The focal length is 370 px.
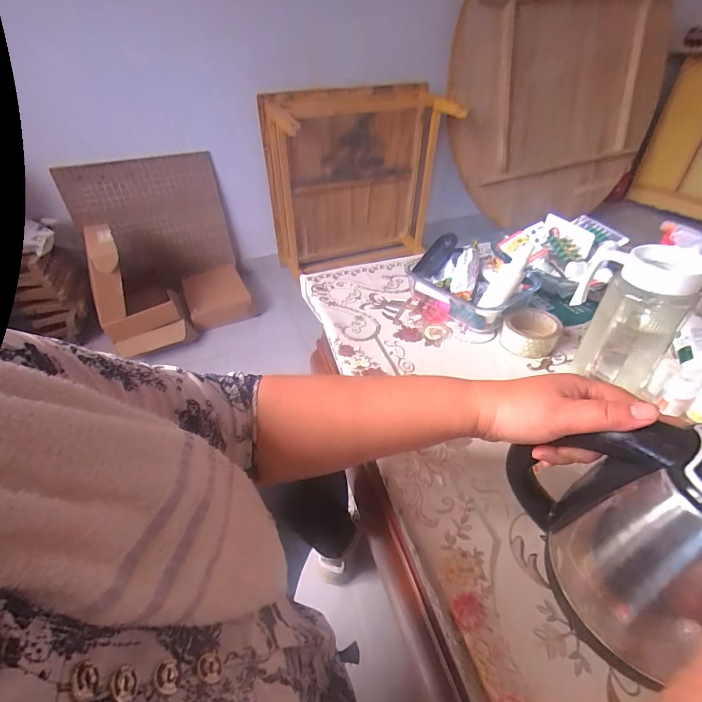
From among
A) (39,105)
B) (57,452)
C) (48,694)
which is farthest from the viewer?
(39,105)

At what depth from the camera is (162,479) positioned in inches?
8.25

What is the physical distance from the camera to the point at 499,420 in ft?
0.973

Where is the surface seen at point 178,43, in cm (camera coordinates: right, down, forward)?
(-53.0, -94.4, 114.3)

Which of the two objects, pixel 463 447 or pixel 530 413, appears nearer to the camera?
pixel 530 413

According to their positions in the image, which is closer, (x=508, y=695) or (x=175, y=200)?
(x=508, y=695)

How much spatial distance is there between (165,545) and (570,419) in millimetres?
275

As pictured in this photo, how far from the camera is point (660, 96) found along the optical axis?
2.038m

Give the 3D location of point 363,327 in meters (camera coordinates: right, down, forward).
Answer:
(0.023, -0.042, 0.679)

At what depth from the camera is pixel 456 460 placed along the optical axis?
45.8 cm

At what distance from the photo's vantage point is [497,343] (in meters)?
0.618

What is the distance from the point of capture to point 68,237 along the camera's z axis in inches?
57.01

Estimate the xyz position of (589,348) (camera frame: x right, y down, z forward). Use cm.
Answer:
(32.2, -0.3, 50.2)

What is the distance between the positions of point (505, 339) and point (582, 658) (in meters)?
0.411

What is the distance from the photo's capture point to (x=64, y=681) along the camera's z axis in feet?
0.487

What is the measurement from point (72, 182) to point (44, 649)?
5.732ft

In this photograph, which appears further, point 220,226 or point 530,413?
point 220,226

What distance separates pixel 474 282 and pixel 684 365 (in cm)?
30.1

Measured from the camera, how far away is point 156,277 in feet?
5.406

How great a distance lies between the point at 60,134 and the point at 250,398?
5.283 feet

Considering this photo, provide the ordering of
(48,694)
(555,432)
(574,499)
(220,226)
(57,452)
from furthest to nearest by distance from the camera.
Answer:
(220,226) → (574,499) → (555,432) → (57,452) → (48,694)

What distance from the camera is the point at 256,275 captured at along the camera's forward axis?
185.2cm

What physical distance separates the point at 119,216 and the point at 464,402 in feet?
5.621
